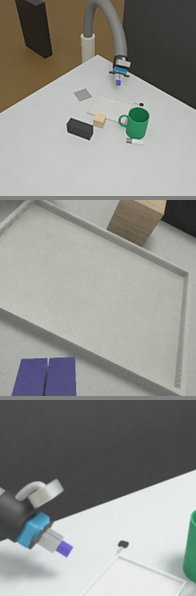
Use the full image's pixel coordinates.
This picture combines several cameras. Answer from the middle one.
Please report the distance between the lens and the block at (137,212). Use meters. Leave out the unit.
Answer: 0.238
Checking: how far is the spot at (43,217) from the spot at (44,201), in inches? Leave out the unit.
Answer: 0.7
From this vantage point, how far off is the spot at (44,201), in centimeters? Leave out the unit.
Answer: 23.9
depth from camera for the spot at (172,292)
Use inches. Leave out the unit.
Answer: 9.2
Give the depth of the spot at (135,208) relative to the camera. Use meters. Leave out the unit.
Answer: 0.236
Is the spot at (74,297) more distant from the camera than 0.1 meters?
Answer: yes
